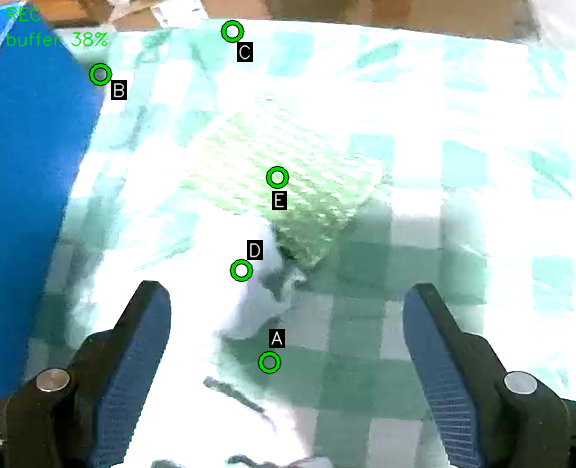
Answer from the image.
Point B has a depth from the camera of 0.32 m.
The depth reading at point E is 0.27 m.
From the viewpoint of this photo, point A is 0.25 m away.
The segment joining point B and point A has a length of 0.25 m.
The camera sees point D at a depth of 0.22 m.
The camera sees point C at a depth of 0.30 m.
